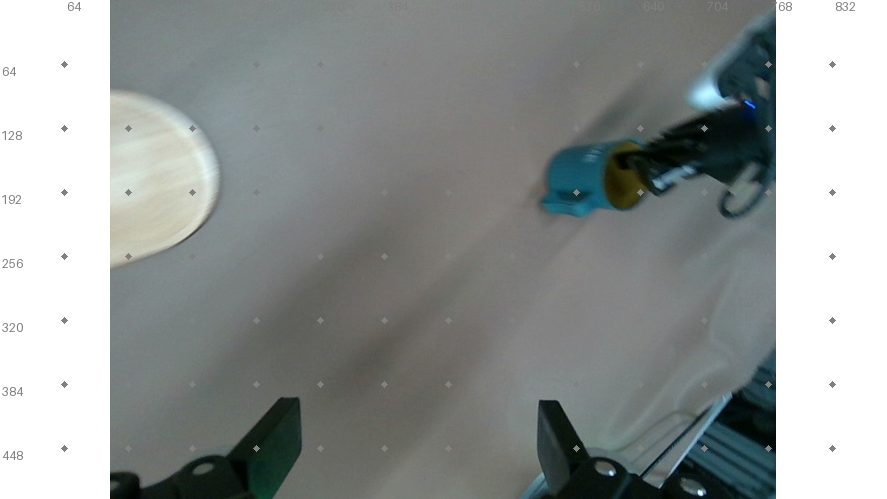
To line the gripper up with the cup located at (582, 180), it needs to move 16 centimeters right.
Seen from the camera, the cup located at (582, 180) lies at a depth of 45 centimeters.
